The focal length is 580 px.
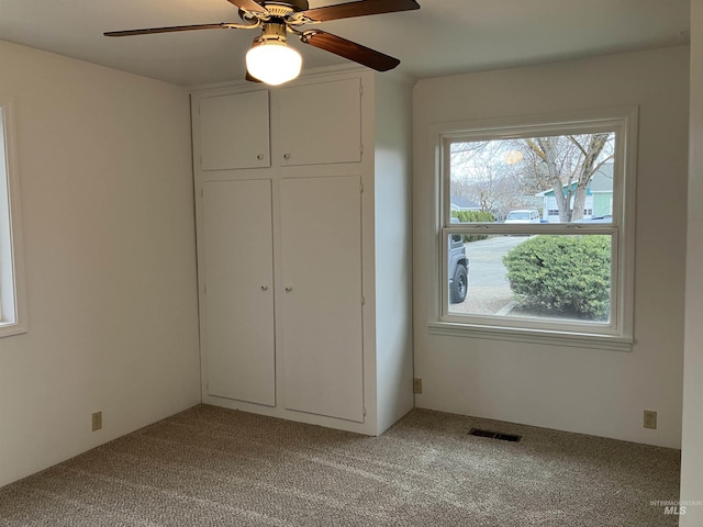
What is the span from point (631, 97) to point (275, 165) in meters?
2.15

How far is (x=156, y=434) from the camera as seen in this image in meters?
3.64

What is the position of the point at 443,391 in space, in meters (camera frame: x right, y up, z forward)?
(0.63, -0.88, 3.97)

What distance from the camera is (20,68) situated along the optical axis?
295cm

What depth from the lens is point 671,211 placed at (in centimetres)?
320

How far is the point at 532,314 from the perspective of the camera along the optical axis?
12.3ft

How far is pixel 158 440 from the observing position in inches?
139

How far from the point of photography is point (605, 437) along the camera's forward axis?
3.49m

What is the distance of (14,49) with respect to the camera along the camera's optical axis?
2920 mm

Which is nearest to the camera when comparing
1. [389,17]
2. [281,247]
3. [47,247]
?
[389,17]

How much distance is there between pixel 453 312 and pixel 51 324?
2.48 metres

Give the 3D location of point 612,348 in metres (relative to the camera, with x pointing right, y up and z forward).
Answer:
(1.55, -0.51, 3.43)

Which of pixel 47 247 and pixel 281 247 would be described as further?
pixel 281 247

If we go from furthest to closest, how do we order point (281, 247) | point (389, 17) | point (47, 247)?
point (281, 247) → point (47, 247) → point (389, 17)

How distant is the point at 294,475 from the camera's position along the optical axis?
306 centimetres

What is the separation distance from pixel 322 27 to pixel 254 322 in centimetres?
200

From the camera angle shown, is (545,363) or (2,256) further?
(545,363)

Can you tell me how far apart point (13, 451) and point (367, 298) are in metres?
2.08

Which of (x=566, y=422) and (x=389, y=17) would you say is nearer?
(x=389, y=17)

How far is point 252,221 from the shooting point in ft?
12.6

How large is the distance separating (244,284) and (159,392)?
912 millimetres

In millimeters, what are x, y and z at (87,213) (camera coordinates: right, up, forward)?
(-1522, 288, 3324)

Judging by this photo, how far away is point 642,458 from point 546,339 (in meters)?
0.83
